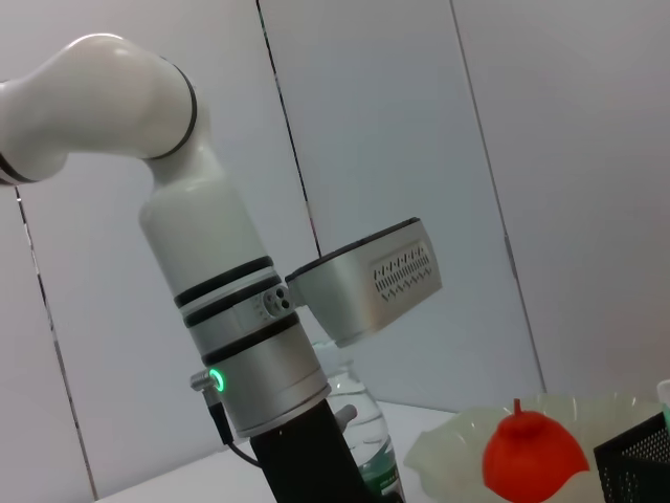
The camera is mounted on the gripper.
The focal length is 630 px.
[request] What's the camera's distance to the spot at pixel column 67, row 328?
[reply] 33.7 in.
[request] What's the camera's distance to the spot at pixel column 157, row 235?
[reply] 14.0 in.
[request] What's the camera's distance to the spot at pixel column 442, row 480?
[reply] 20.7 in.
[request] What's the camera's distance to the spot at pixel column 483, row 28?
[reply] 25.7 in.
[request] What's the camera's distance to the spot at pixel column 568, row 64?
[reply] 22.7 in.
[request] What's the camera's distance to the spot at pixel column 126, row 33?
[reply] 36.1 in.
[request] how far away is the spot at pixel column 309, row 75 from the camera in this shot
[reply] 37.0 in.
